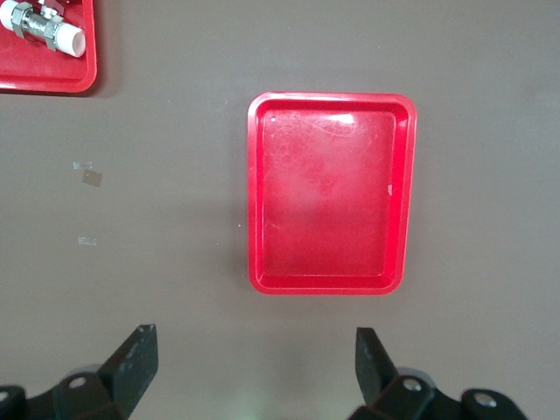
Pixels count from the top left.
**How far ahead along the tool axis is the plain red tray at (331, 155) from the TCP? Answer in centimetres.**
About 41.2 centimetres.

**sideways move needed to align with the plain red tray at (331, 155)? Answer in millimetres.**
96 millimetres to the right.

